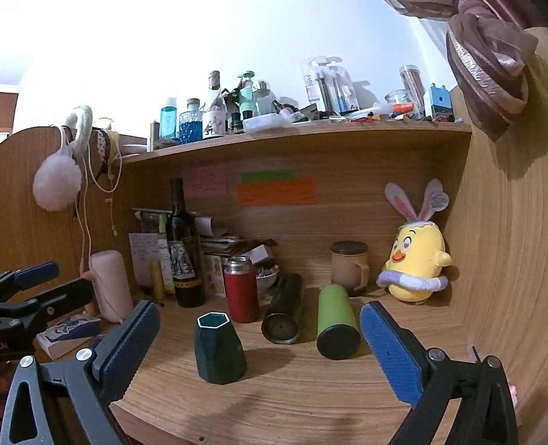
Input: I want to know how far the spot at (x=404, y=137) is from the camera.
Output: Roughly 0.390 m.
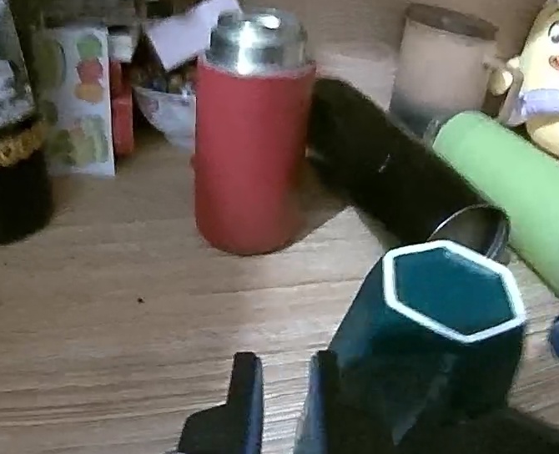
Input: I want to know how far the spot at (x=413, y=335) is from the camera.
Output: Roughly 0.130 m.
